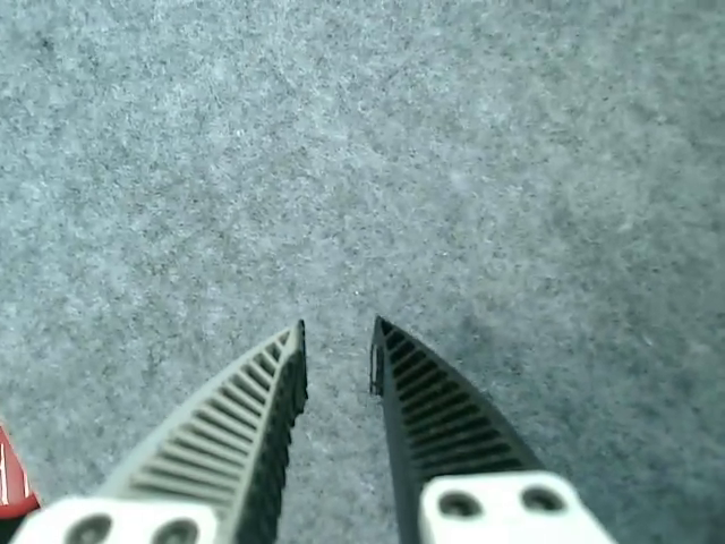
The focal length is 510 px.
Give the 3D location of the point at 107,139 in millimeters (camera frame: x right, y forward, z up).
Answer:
(-89, 181, 47)

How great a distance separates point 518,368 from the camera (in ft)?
0.540

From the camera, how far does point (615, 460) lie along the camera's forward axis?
0.160 m

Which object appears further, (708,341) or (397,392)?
(708,341)

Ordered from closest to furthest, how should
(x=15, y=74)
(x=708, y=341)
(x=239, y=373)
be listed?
(x=239, y=373)
(x=708, y=341)
(x=15, y=74)

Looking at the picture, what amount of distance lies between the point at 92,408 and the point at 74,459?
0.018m

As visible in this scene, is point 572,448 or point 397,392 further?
point 572,448

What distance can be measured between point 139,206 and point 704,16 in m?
0.203

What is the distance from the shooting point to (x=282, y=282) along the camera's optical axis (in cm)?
17.3

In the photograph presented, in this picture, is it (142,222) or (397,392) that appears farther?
(142,222)

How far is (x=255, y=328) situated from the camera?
172 mm

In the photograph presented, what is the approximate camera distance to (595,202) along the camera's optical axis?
0.551ft

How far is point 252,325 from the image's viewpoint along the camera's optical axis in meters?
0.172

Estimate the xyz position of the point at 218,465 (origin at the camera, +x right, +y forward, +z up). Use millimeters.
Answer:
(-23, 84, -31)

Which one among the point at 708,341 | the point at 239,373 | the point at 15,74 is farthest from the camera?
the point at 15,74

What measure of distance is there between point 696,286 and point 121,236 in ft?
0.625

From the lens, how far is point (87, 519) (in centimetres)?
7.1

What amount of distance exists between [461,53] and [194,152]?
98 mm

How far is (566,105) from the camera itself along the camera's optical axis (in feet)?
0.561

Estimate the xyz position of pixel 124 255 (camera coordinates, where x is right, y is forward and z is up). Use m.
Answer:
(-0.082, 0.177, 0.006)

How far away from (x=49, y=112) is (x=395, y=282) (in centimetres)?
13.7

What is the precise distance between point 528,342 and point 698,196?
7.3cm

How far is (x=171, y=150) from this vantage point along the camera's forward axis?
0.587ft
